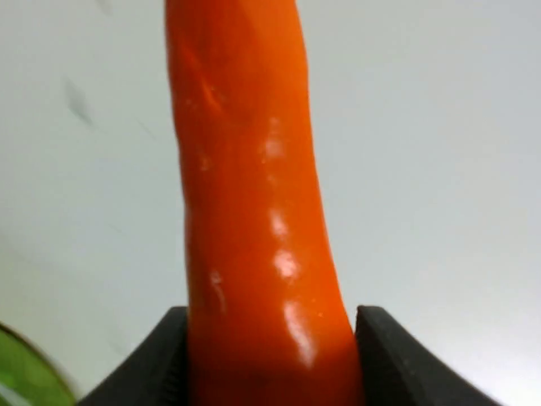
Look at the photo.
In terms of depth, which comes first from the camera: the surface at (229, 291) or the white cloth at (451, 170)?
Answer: surface at (229, 291)
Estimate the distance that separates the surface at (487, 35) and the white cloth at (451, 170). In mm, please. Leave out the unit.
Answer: 76
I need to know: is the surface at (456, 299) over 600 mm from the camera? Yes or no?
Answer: No.
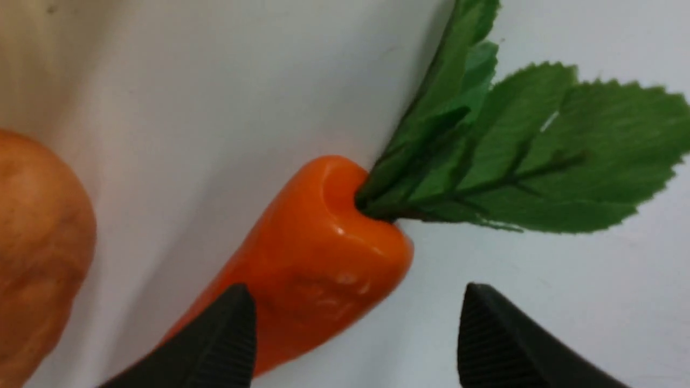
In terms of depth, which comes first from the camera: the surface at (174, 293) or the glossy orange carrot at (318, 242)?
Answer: glossy orange carrot at (318, 242)
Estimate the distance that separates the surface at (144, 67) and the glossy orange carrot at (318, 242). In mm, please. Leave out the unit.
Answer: 74
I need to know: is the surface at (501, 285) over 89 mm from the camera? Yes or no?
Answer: Yes.
